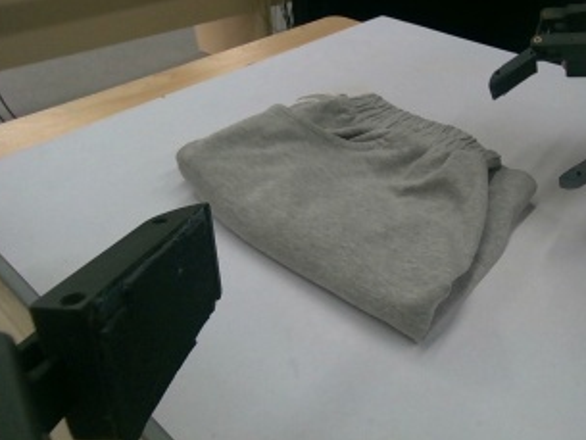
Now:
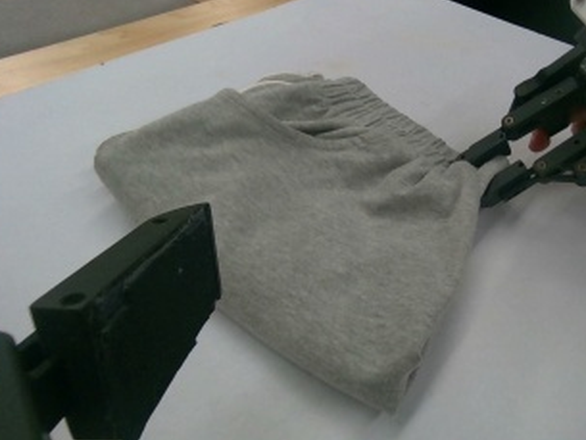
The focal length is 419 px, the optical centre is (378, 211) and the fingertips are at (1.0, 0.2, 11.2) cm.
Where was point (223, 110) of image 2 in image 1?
[276, 120]
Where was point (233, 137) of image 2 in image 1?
[283, 140]
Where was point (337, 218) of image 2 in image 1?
[372, 196]
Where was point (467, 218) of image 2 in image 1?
[477, 193]
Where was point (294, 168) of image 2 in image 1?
[333, 163]
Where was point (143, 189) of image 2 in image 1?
[218, 177]
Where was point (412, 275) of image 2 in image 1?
[437, 235]
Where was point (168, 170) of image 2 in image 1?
[236, 164]
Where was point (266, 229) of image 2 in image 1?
[317, 203]
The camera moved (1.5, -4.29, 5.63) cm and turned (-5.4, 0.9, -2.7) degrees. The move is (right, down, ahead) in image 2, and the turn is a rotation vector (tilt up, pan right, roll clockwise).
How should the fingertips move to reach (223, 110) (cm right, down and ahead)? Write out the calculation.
Same point in image 1: (276, 120)
Lens distortion: small
Corrected for the turn = (276, 120) rotated by (5.4, -0.9, 2.7) degrees = (272, 72)
Shift in x = 272 - 223 = 49 px
Pixels from centre = 272 - 378 = -106 px
Depth = (focal length * move right - pixels from centre * move ahead) / shift = (419 * 1.5 - (-106) * 5.63) / 49 = (628.5 - (-596.78)) / 49 = 1225.28 / 49 = 25.0 cm
Right of the camera = (x - centre x) * depth / focal length = (223 - 378) * 25.0 / 419 = -9.2 cm
Down from the camera = (y - centre y) * depth / focal length = (110 - 211) * 25.0 / 419 = -6.0 cm
Offset = (right, down, depth) - fingertips = (-9.2, -6.0, 25.0) - (1.0, 0.2, 11.2) = (-10.2, -6.2, 13.8) cm
Between the fingers? no
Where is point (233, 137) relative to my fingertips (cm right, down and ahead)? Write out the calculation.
Same point in image 1: (283, 140)
Lens distortion: small
Corrected for the turn = (283, 140) rotated by (5.4, -0.9, 2.7) degrees = (278, 94)
Shift in x = 278 - 233 = 45 px
Pixels from centre = 278 - 378 = -100 px
Depth = (focal length * move right - pixels from centre * move ahead) / shift = (419 * 1.5 - (-100) * 5.63) / 45 = (628.5 - (-563)) / 45 = 1191.5 / 45 = 26.5 cm
Right of the camera = (x - centre x) * depth / focal length = (233 - 378) * 26.5 / 419 = -9.2 cm
Down from the camera = (y - centre y) * depth / focal length = (137 - 211) * 26.5 / 419 = -4.7 cm
Offset = (right, down, depth) - fingertips = (-9.2, -4.7, 26.5) - (1.0, 0.2, 11.2) = (-10.2, -4.9, 15.3) cm
Between the fingers? no
